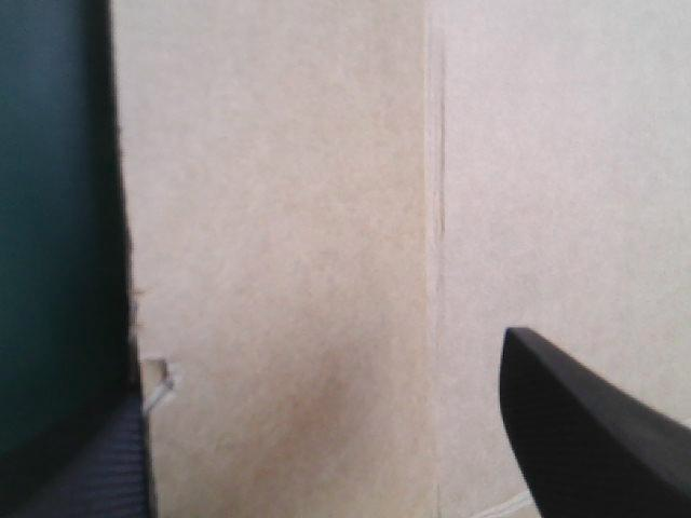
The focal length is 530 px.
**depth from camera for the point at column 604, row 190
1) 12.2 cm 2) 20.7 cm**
2)

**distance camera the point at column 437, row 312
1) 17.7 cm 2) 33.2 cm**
1)

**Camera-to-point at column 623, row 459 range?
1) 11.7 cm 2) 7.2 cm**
2)

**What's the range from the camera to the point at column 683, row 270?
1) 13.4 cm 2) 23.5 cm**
2)

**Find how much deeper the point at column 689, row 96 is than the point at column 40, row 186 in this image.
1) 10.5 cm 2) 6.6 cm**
1)

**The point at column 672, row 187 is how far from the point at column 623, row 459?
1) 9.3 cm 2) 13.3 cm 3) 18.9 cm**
3)

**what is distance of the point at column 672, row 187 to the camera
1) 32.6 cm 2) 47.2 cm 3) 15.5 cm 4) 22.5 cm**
4)

